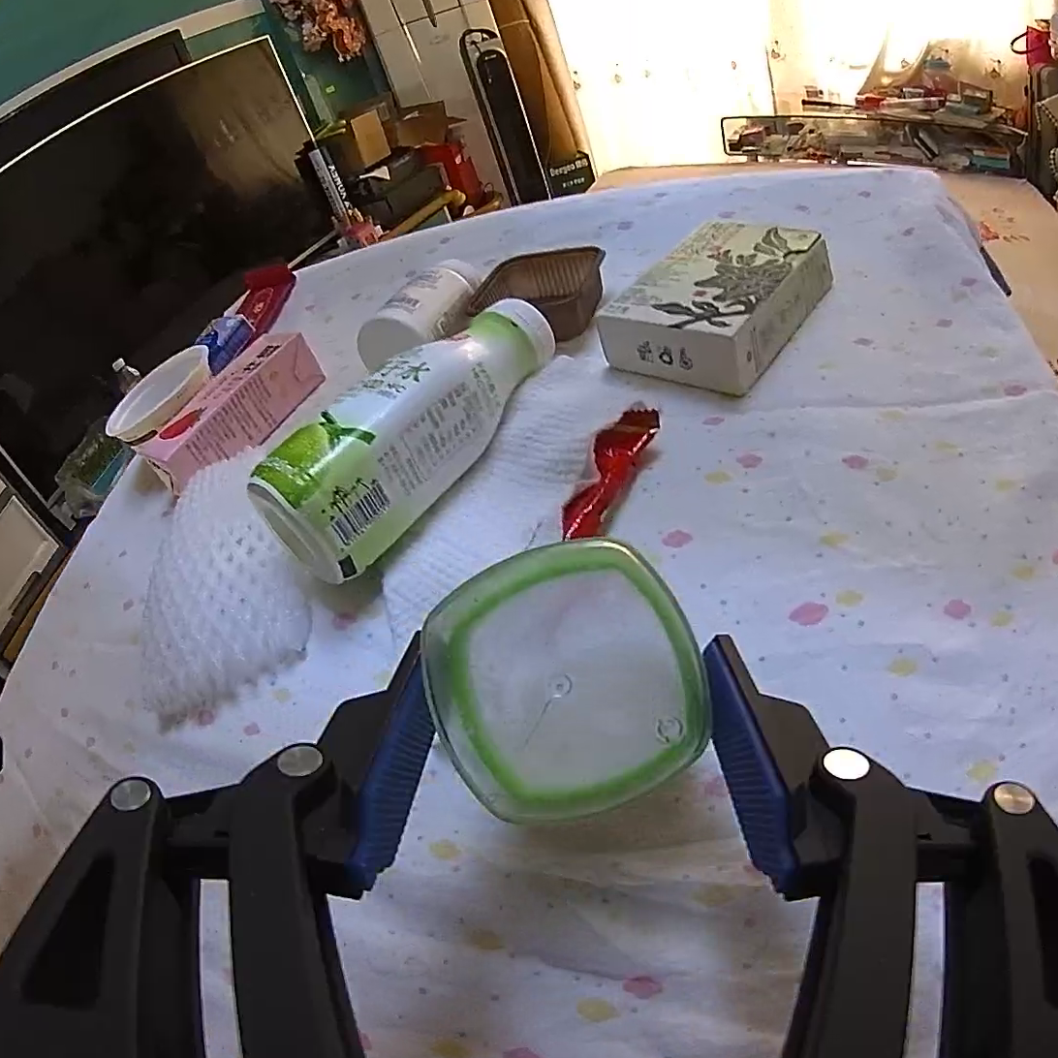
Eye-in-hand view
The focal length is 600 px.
Which one's further back, the bottle located at (353, 477) or the pink carton?
Answer:
pink carton
will need to grip the bottle located at (353, 477), how wide is it
Give it in inches. Just the number.
Answer:
2.2
What's the distance to the red wrapper located at (616, 447) from the camera position? Give it in inches. Just the number.
Answer:
9.0
